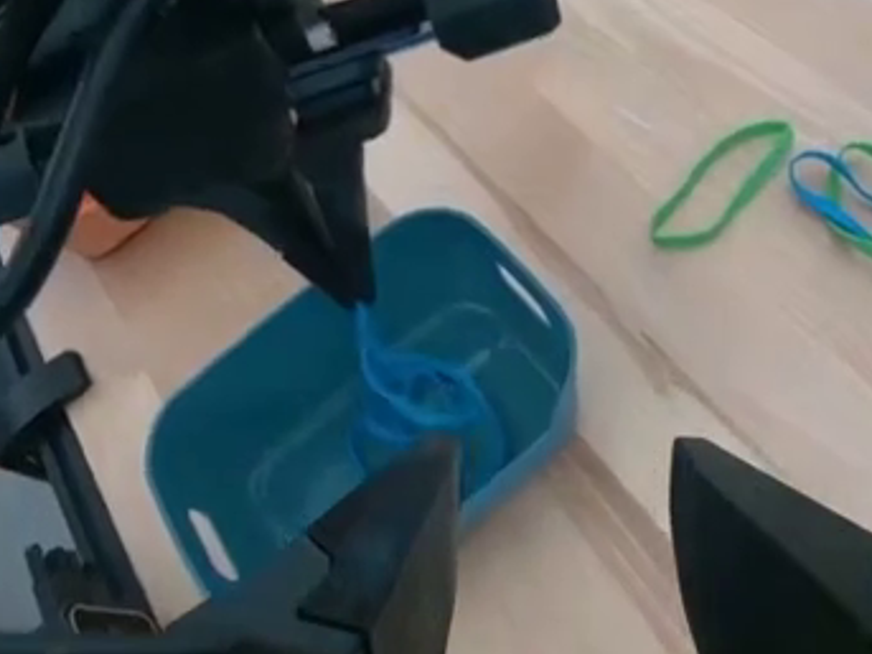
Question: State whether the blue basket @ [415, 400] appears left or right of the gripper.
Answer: Left

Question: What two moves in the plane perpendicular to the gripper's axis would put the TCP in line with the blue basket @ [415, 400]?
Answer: Left: 4.2 centimetres and down: 9.2 centimetres

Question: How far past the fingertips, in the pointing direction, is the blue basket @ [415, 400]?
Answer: Approximately 20.7 centimetres

